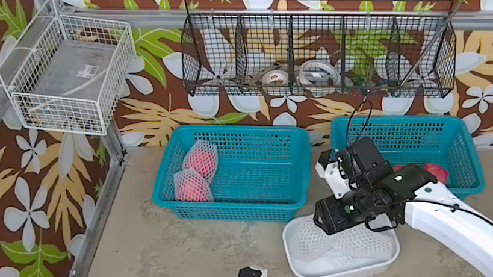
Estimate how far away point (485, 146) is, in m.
1.268
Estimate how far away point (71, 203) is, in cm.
103.9
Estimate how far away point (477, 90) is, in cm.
111.8
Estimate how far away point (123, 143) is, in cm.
125.2
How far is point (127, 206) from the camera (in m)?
1.107
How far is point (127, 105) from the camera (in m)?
1.153
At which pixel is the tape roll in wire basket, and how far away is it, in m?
(271, 77), 0.979 m
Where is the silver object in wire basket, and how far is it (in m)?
(319, 73), 0.989 m
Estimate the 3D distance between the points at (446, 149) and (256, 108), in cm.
52.3
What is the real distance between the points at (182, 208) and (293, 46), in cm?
44.5
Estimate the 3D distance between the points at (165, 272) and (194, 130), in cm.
37.4
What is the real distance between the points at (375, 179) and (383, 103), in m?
0.522
